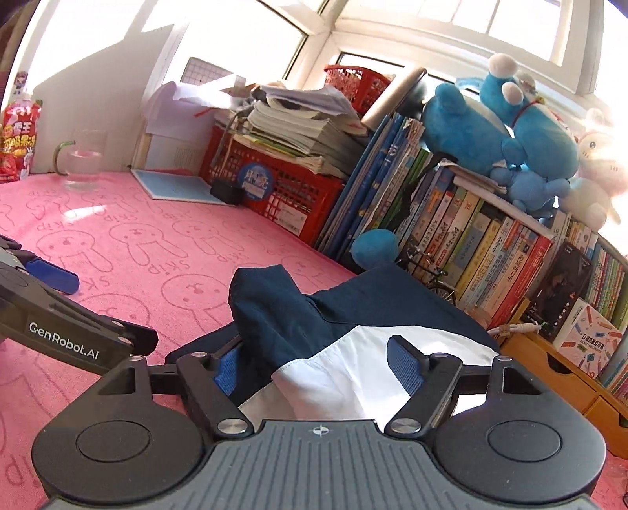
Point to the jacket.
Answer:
(353, 310)

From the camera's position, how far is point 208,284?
301mm

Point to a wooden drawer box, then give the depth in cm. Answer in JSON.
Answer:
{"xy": [550, 373], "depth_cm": 36.1}

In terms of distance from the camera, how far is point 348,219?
51.2 centimetres

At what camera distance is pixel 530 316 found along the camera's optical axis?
1.336 ft

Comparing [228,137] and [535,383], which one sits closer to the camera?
[535,383]

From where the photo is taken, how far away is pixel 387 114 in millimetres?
443

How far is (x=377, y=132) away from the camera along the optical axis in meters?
0.46

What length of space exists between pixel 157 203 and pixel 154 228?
0.344 ft

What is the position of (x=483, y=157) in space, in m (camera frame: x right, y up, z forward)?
(0.278, 0.195, 0.419)

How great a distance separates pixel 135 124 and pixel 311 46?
0.56 m

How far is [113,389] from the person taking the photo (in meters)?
0.06

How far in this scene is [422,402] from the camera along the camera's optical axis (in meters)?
0.07

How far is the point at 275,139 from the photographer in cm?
50.1

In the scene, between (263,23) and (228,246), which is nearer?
(228,246)

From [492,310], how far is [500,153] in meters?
0.27

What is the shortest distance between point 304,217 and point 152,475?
20.32 inches

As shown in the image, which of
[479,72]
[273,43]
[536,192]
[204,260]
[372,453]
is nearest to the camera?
[372,453]

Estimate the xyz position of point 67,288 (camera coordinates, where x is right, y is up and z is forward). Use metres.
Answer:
(-0.211, -0.014, 0.178)
